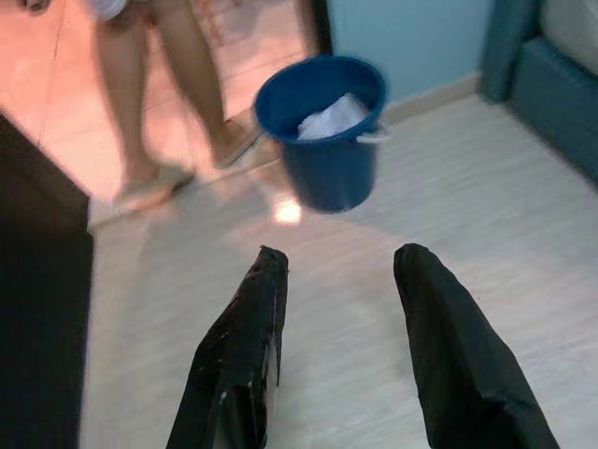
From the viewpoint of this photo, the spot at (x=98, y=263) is 1001 millimetres away.
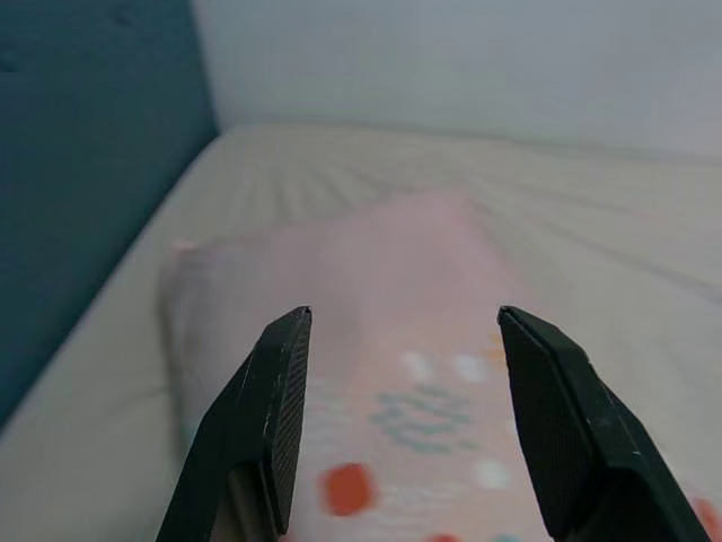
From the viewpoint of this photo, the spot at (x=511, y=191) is 781 millimetres away.
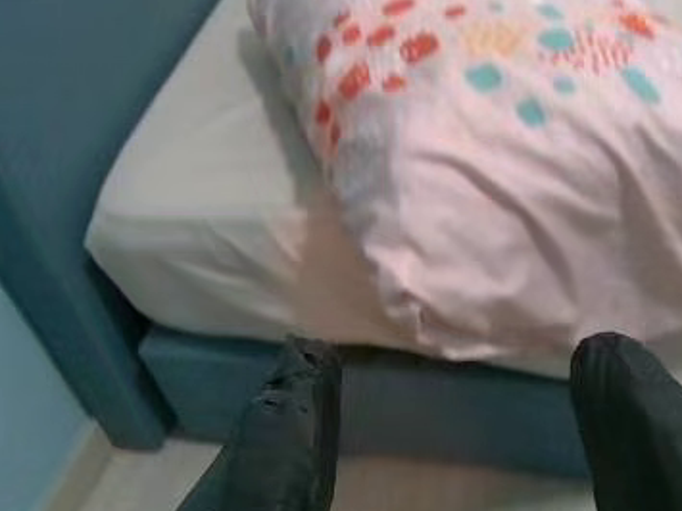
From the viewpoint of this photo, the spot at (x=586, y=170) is 562 millimetres away.
